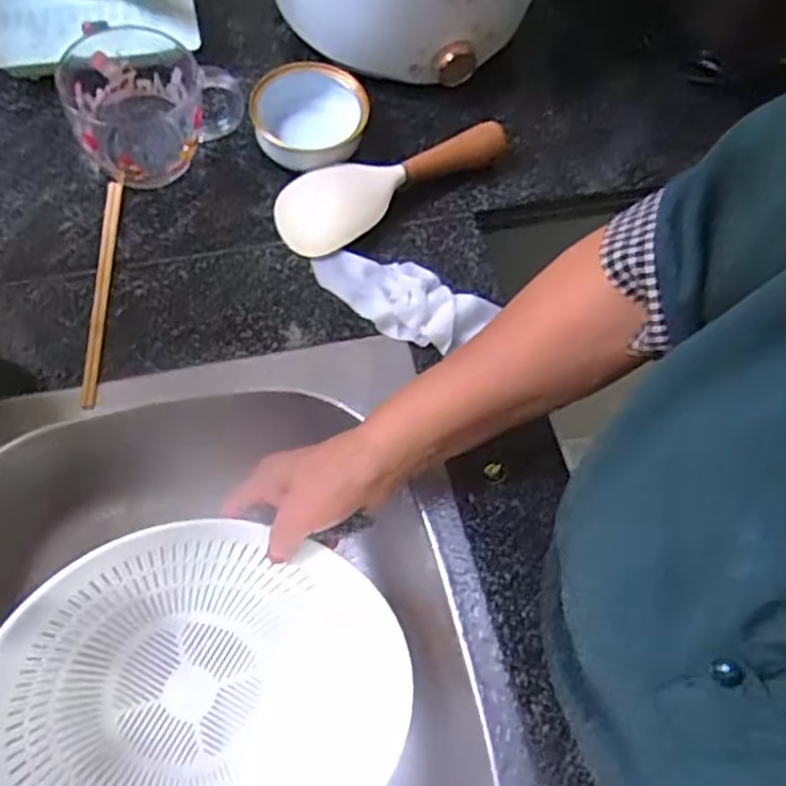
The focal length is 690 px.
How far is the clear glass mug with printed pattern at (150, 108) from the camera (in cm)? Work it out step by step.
Opposite edges: (61, 103), (246, 103)
Actual span ≈ 15.5 cm
Apparent span = 246 - 61 = 185 px
Depth = focal length * actual span / apparent span = 690 * 15.5 / 185 = 57.8 cm
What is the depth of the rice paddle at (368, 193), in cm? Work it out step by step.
Opposite edges: (278, 236), (501, 123)
Actual span ≈ 21.4 cm
Apparent span = sqrt((501 - 278)^2 + (236 - 123)^2) = 250 px
Depth = focal length * actual span / apparent span = 690 * 21.4 / 250 = 59.1 cm
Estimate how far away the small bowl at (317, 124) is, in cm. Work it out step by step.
Opposite edges: (249, 115), (369, 115)
Actual span ≈ 10.5 cm
Apparent span = 369 - 249 = 120 px
Depth = focal length * actual span / apparent span = 690 * 10.5 / 120 = 60.4 cm
